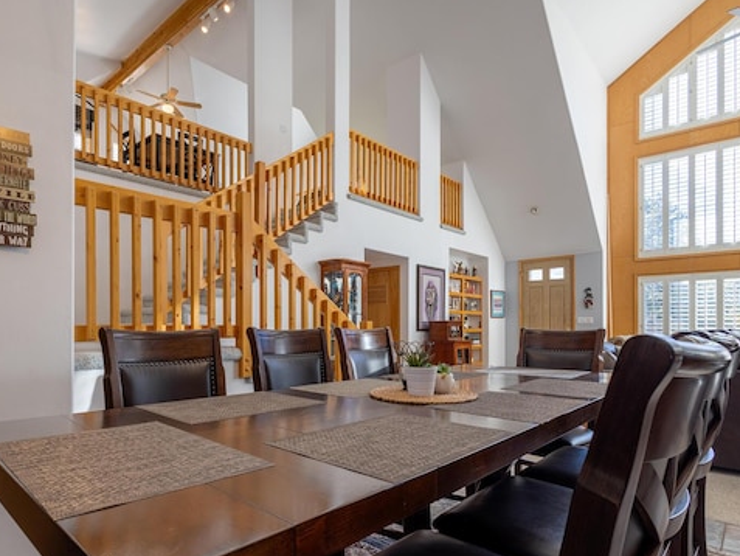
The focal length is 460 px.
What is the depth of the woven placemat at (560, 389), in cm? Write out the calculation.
Edges: (513, 386), (605, 392)
Real size ≈ 35.6 cm
Size in pixels = √((605 - 513)² + (392 - 386)²) = 92 px
Depth = focal length · real size / size in pixels = 460 · 35.6 / 92 = 178.0 cm
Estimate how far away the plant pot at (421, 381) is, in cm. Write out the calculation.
Edges: (402, 375), (437, 375)
Real size ≈ 11.4 cm
Size in pixels = 437 - 402 = 35 px
Depth = focal length · real size / size in pixels = 460 · 11.4 / 35 = 149.8 cm
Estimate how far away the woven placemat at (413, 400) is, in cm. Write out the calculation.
Edges: (369, 394), (476, 399)
Real size ≈ 34.5 cm
Size in pixels = √((476 - 369)² + (399 - 394)²) = 107 px
Depth = focal length · real size / size in pixels = 460 · 34.5 / 107 = 148.3 cm
